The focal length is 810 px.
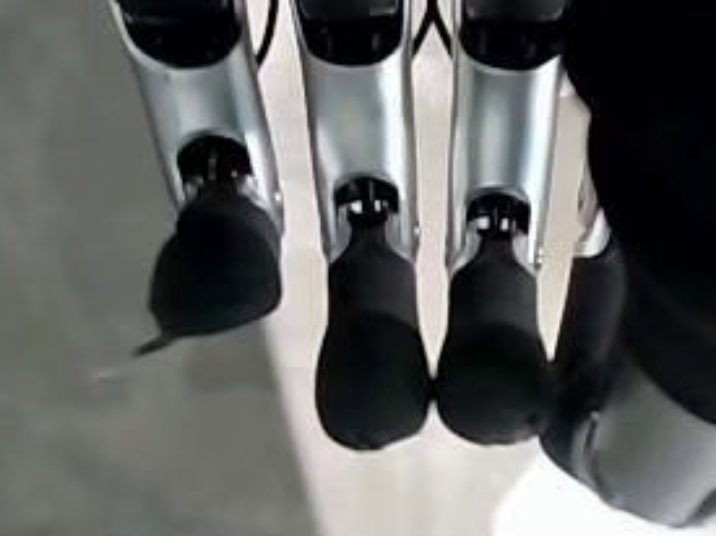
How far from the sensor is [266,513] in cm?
24.3

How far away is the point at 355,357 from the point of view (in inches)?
5.10

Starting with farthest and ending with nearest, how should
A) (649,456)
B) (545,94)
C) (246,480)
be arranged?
(246,480)
(545,94)
(649,456)

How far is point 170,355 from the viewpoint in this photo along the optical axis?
0.252m

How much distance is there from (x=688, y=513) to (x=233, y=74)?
91 mm

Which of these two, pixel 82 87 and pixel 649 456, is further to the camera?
pixel 82 87

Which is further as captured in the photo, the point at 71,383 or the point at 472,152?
the point at 71,383

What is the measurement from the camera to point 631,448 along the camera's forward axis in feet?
0.328

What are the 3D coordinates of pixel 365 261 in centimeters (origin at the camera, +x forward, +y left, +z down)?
(14.0, -0.2, -0.1)

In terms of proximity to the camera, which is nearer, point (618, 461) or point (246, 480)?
point (618, 461)

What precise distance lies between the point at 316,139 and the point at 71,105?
14.2 centimetres

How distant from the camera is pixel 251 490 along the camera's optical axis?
24.5 centimetres

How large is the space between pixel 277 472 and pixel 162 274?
0.407 ft

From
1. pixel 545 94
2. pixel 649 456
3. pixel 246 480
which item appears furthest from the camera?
pixel 246 480

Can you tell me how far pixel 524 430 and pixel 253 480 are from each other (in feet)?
0.456

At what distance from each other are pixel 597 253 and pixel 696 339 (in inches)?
1.36

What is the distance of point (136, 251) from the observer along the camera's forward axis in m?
0.251

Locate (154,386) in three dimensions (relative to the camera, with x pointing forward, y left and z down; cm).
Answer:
(25.8, 6.2, 3.7)

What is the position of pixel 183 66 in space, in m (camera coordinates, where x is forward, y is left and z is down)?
(0.123, 0.024, -0.029)

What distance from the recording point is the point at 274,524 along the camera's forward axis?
0.242 m

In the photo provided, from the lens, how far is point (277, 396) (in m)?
0.233

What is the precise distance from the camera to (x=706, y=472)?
95 mm
